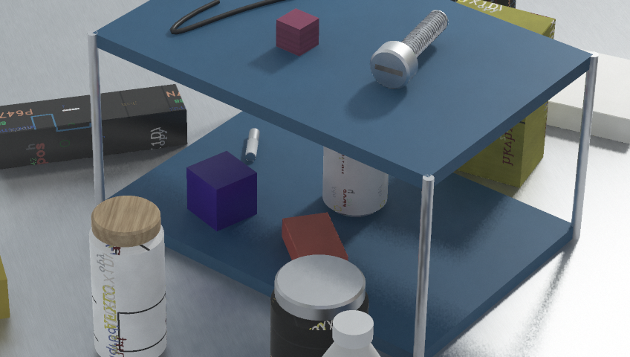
(1) distance from camera to the block at (297, 32), in cm? Return JSON.
Solution: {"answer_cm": 189}
(2) At what distance from the camera does the jar at (313, 303) appear, in cm? Return JSON.
Solution: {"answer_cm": 170}
(3) Depth reading at the battery at (252, 144), in cm? Return JSON.
Solution: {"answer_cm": 210}
